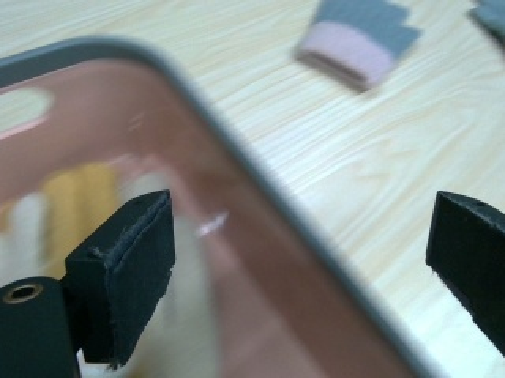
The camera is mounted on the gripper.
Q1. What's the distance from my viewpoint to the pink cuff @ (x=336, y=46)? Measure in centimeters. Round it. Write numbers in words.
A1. Thirty-one centimetres

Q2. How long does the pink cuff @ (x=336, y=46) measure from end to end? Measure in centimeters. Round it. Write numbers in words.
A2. Eight centimetres

